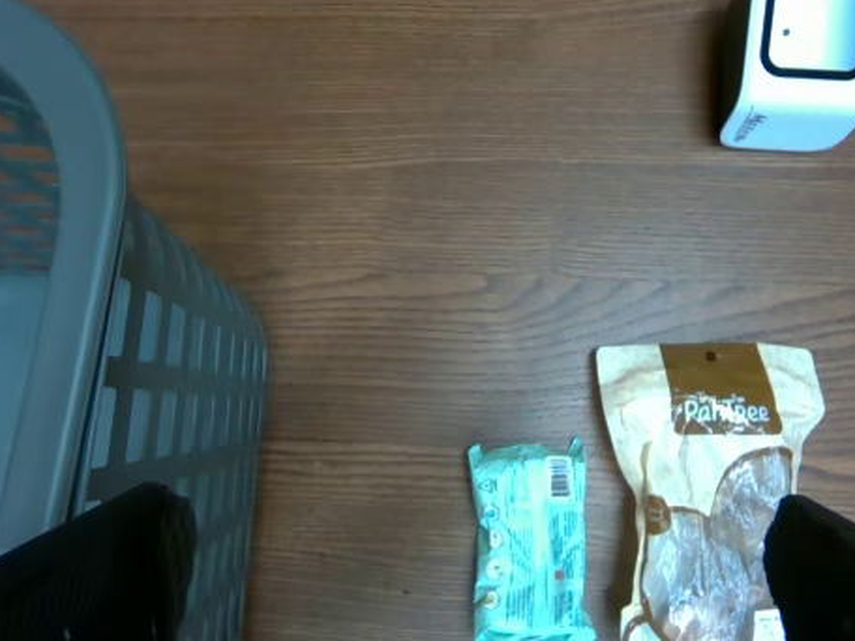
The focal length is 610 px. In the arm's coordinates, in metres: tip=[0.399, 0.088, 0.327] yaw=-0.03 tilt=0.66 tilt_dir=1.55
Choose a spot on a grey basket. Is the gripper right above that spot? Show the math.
Grey basket: at (70, 357)
Going straight down, the gripper lands at: (474, 452)
Gap right in the picture ≈ -0.088 m
Gap up in the picture ≈ 0.028 m
Picture right, in the arm's axes = (cos(yaw), sin(yaw)) = (cos(-0.03), sin(-0.03)) = (1.000, -0.030)
Picture up, in the arm's axes = (-sin(yaw), cos(yaw)) = (0.030, 1.000)
Move = gap right * picture right + gap up * picture up = -0.088 * (1.000, -0.030) + 0.028 * (0.030, 1.000) = (-0.087, 0.031) m
New position = tip + move = (0.399, 0.088) + (-0.087, 0.031) = (0.312, 0.119) m
Distance to move = sqrt((-0.087)^2 + 0.031^2) = 0.092 m
Lined up (within 0.02 m)? 0.092 >= 0.02, so no
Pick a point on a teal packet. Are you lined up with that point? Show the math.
Teal packet: at (529, 478)
Going straight down, the gripper lands at: (474, 452)
Gap right in the picture ≈ 0.035 m
Gap up in the picture ≈ -0.016 m
Picture right, in the arm's axes = (cos(yaw), sin(yaw)) = (cos(-0.03), sin(-0.03)) = (1.000, -0.030)
Picture up, in the arm's axes = (-sin(yaw), cos(yaw)) = (0.030, 1.000)
Move = gap right * picture right + gap up * picture up = 0.035 * (1.000, -0.030) + (-0.016) * (0.030, 1.000) = (0.035, -0.017) m
New position = tip + move = (0.399, 0.088) + (0.035, -0.017) = (0.434, 0.071) m
Distance to move = sqrt(0.035^2 + (-0.017)^2) = 0.039 m
Lined up (within 0.02 m)? 0.039 >= 0.02, so no
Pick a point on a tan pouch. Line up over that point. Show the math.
Tan pouch: at (711, 405)
Going straight down, the gripper lands at: (474, 452)
Gap right in the picture ≈ 0.152 m
Gap up in the picture ≈ 0.032 m
Picture right, in the arm's axes = (cos(yaw), sin(yaw)) = (cos(-0.03), sin(-0.03)) = (1.000, -0.030)
Picture up, in the arm's axes = (-sin(yaw), cos(yaw)) = (0.030, 1.000)
Move = gap right * picture right + gap up * picture up = 0.152 * (1.000, -0.030) + 0.032 * (0.030, 1.000) = (0.153, 0.027) m
New position = tip + move = (0.399, 0.088) + (0.153, 0.027) = (0.552, 0.115) m
Distance to move = sqrt(0.153^2 + 0.027^2) = 0.155 m
Lined up to begin with (within 0.02 m)? 0.155 >= 0.02, so no
